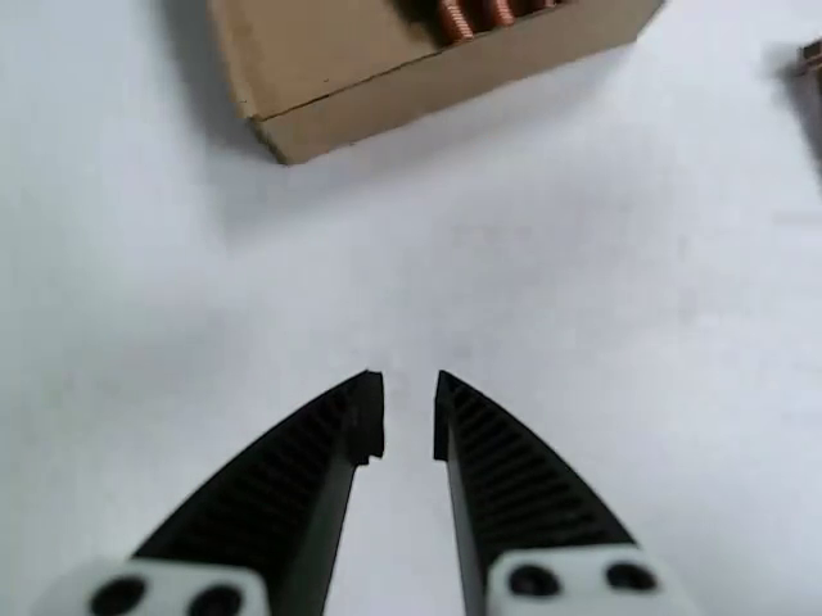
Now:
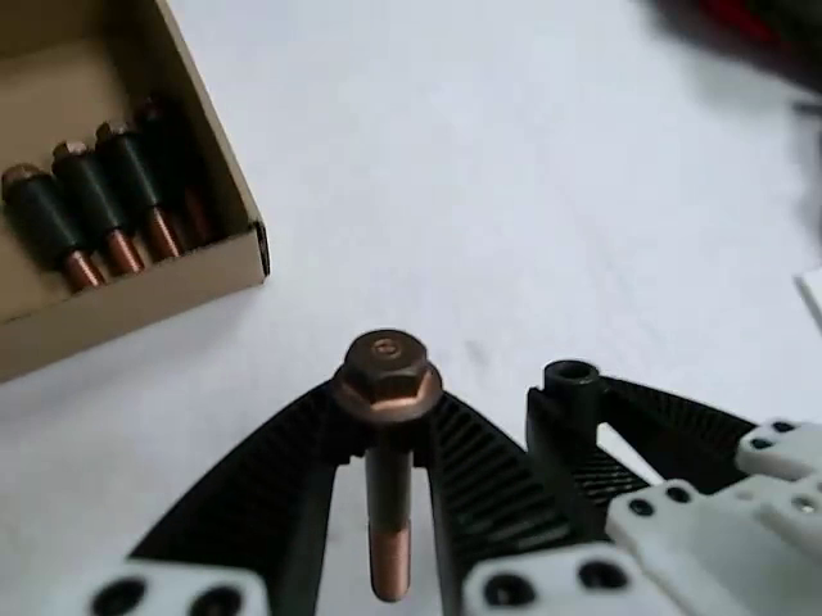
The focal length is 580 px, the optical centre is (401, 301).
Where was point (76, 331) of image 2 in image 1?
[457, 86]
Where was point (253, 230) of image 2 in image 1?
out of view
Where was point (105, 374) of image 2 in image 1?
[468, 136]
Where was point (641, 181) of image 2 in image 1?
out of view
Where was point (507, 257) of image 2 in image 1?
out of view
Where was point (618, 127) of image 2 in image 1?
out of view
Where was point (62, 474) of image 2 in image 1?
[431, 230]
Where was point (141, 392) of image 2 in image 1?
[502, 157]
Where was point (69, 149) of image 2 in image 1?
out of view
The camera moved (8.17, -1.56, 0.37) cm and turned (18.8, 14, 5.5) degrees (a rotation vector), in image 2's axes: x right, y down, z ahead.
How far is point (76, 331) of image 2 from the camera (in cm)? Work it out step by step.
In image 1: (457, 86)
Lens distortion: small
Without the rotation = (457, 86) rotated by (-18.8, -14, -5.5) degrees = (303, 288)
Disparity in x = 303 - 76 = 227 px
Pixels from centre = 303 - 401 = -98 px
Depth = (focal length * move right - pixels from centre * move ahead) / disparity = (580 * 8.17 - (-98) * 0.37) / 227 = (4738.6 - (-36.26)) / 227 = 4774.86 / 227 = 21.0 cm
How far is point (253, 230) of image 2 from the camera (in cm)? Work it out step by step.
In image 1: out of view, so can't triangulate
Estimated depth ≈ 20.6 cm
